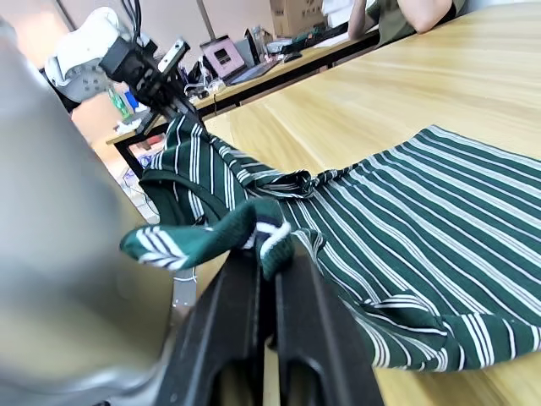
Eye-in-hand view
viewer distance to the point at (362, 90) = 24.6 in
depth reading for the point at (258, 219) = 3.0 in
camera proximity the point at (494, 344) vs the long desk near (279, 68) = the point at (494, 344)
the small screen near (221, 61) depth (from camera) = 54.7 in
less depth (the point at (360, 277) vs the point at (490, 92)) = the point at (360, 277)
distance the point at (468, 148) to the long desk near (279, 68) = 47.1 in
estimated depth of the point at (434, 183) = 11.5 in
